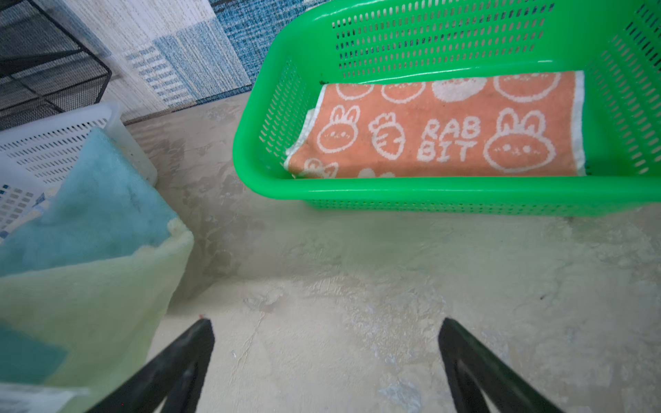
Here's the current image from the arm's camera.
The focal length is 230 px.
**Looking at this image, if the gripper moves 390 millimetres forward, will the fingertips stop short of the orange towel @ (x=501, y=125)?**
No.

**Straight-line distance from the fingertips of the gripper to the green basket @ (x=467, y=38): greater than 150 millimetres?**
Yes.

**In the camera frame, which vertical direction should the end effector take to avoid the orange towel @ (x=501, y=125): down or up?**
Down.

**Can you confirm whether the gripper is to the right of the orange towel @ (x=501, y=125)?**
No.

